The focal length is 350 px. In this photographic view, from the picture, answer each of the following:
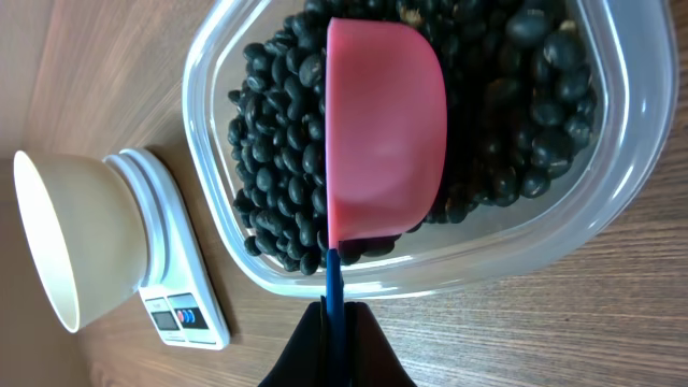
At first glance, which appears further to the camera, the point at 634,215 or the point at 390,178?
the point at 634,215

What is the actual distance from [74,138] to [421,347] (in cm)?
59.8

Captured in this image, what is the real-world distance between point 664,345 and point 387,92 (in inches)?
5.39

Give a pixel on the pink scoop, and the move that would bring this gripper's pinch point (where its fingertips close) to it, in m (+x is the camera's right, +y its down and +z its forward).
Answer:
(382,129), offset (0.012, -0.052, 0.001)

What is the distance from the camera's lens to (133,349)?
578 millimetres

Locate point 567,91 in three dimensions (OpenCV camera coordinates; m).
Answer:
(0.059, -0.026, 0.090)

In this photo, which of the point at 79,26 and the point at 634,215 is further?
the point at 79,26

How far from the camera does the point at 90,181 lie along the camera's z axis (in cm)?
28.8

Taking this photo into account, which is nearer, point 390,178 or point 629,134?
point 629,134

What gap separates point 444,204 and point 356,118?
4.9cm

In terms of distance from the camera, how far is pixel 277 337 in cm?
28.7

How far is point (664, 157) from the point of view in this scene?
0.115 metres

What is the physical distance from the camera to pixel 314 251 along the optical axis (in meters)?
0.128

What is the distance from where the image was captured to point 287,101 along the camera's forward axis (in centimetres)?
12.7

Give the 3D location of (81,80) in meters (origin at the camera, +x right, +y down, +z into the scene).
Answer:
(-0.347, -0.151, 0.462)

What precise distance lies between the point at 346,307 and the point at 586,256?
10.6 centimetres

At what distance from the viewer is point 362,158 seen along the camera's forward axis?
9.6 cm

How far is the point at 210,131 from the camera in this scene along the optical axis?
0.536 ft
